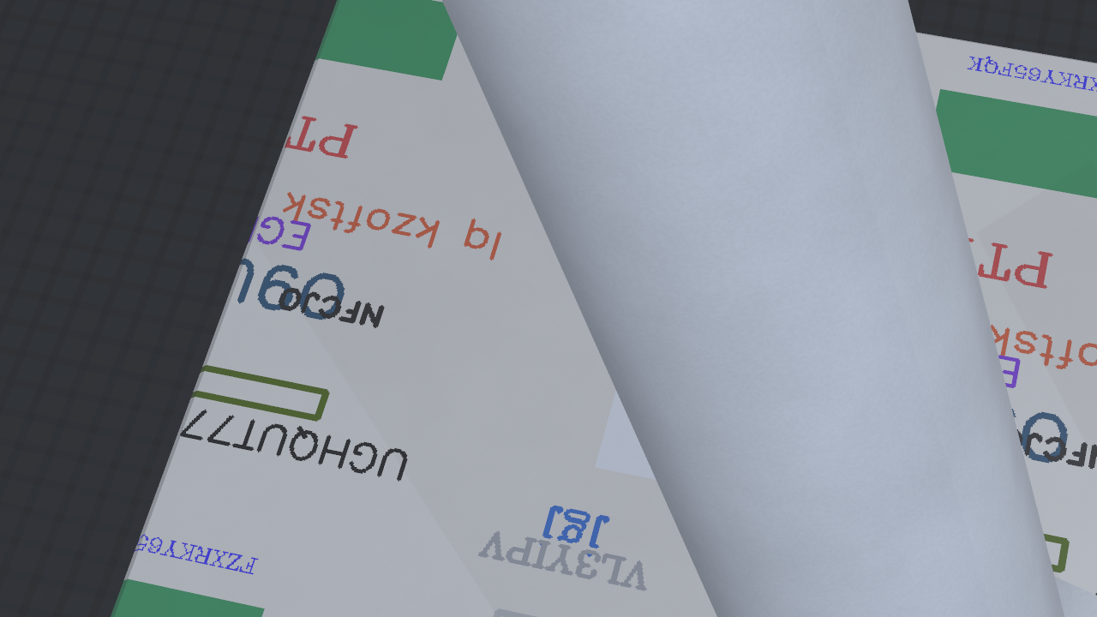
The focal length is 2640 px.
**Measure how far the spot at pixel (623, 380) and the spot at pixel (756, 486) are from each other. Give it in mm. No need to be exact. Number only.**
32

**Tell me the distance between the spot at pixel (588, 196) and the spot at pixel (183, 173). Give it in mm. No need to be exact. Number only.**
1647

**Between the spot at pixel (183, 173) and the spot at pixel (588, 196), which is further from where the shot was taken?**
spot at pixel (183, 173)

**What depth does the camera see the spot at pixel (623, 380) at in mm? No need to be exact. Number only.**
478

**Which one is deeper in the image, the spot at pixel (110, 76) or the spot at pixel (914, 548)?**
spot at pixel (110, 76)

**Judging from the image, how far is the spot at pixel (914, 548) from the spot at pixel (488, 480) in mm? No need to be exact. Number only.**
445

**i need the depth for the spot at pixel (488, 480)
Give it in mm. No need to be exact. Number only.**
938

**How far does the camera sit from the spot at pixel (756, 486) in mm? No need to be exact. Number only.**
483

